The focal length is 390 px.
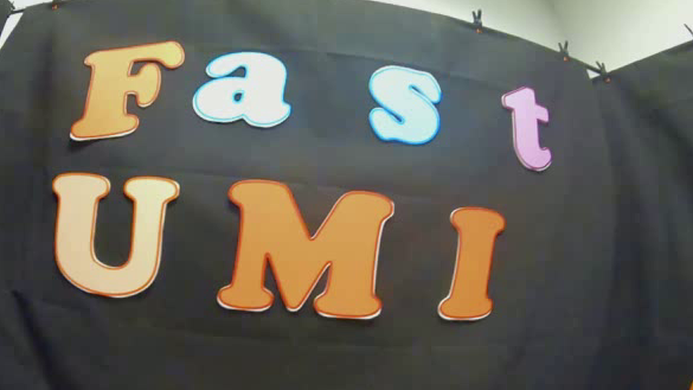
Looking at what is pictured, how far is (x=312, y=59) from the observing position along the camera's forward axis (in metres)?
0.932

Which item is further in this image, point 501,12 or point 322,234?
point 501,12

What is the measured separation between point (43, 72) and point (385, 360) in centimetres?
126.1

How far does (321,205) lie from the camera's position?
84.3 centimetres

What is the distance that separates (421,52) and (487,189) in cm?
46.4

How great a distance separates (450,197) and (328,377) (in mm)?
572

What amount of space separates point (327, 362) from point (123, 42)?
107.1cm

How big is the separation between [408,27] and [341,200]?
2.104 ft

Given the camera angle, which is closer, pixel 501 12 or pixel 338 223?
pixel 338 223

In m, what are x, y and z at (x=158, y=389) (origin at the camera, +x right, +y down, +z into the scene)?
(-0.422, 0.516, 0.694)

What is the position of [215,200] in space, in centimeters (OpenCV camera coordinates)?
(-28.9, 1.2, 80.1)

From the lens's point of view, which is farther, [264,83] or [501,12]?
[501,12]

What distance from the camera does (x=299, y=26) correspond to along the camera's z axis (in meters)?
0.936

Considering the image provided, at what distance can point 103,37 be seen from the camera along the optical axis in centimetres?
80.7

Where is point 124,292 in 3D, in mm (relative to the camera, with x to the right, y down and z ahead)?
(-494, 245, 721)

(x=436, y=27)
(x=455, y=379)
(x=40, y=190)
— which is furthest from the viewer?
(x=436, y=27)

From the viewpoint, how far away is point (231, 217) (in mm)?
803

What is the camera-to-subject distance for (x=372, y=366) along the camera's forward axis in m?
0.820

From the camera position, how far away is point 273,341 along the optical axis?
2.516 ft

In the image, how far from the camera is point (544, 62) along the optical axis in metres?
1.133

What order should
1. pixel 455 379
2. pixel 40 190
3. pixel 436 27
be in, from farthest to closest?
pixel 436 27 > pixel 455 379 > pixel 40 190

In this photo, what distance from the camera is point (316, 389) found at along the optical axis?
0.777 metres

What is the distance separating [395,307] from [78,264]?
2.482 feet
